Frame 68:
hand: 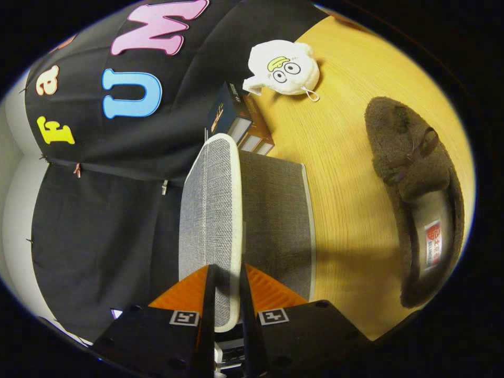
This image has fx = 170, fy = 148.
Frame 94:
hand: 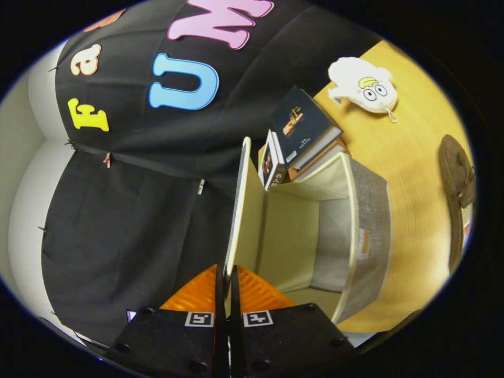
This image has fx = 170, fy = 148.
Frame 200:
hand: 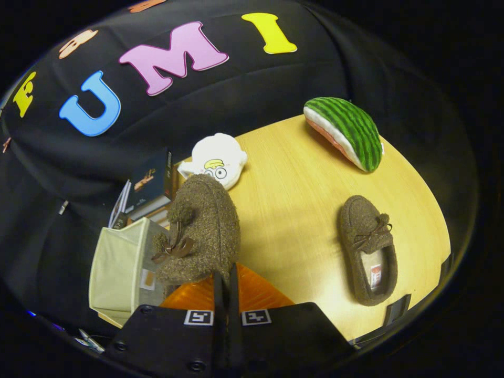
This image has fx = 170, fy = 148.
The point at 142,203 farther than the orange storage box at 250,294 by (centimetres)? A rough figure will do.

Roughly 30 cm.

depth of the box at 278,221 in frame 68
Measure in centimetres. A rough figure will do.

Roughly 23 cm.

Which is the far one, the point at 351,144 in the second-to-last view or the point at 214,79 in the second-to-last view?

The point at 214,79 in the second-to-last view.

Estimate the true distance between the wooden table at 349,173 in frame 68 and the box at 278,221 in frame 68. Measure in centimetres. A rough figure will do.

Roughly 14 cm.

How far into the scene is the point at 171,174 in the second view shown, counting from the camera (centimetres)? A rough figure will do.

Roughly 106 cm.

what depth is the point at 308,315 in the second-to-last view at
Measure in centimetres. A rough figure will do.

Roughly 6 cm.

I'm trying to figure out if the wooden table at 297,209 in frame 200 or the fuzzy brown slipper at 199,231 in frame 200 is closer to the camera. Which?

The fuzzy brown slipper.

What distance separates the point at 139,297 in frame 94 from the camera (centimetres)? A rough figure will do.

Roughly 61 cm.

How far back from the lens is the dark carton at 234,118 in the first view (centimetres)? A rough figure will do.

Roughly 32 cm.

